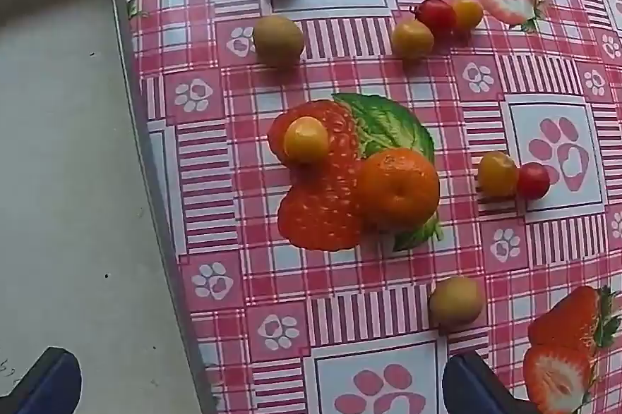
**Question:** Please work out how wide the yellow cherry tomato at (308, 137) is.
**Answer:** 21 mm

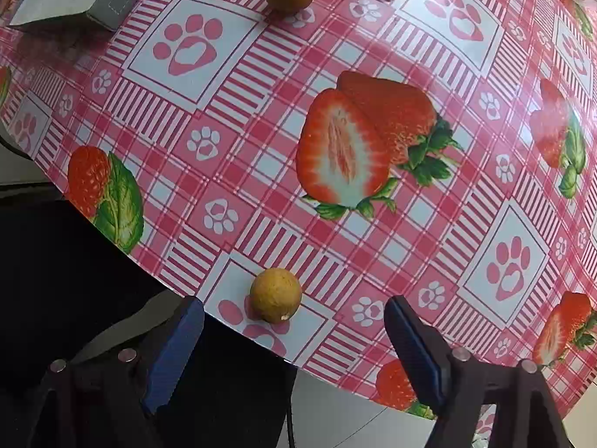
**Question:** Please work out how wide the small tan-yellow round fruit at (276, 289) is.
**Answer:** 30 mm

